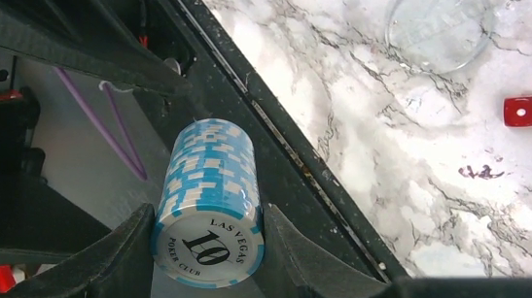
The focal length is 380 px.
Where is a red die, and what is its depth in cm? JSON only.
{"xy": [519, 110], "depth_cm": 22.1}
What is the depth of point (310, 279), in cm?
7.5
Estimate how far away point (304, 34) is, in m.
0.316
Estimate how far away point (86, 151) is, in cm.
58.9
